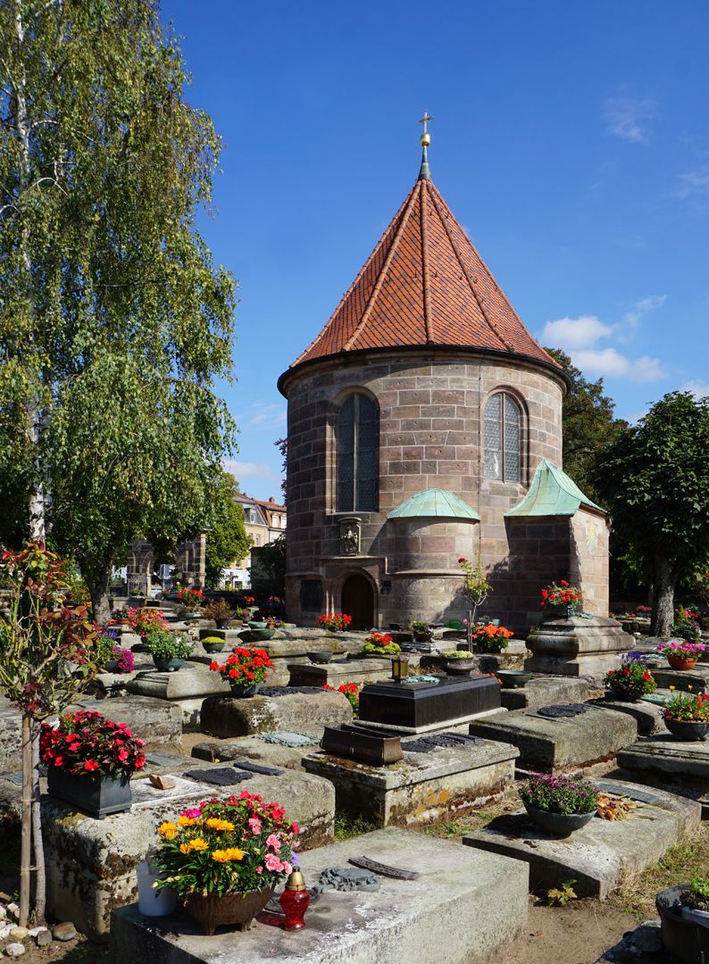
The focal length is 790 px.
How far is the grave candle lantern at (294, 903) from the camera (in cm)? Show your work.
Edge pixels: (293, 869), (302, 928)
Physical span: about 29.0 cm
Span in the image = sqrt((302 - 293)^2 + (928 - 869)^2) = 60 px
Depth = focal length * physical span / span in the image = 790 * 29.0 / 60 = 381.8 cm
